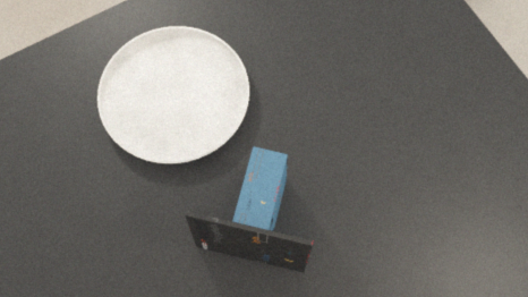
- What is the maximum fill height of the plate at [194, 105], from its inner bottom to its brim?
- Around 0.024 metres.
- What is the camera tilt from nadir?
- Around 19°.
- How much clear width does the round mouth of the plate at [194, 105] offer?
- Around 0.239 metres.
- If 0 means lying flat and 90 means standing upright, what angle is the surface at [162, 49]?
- Around 20°.
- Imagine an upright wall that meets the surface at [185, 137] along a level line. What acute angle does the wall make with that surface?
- Around 90°.
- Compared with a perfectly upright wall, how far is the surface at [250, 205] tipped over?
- Around 90°.
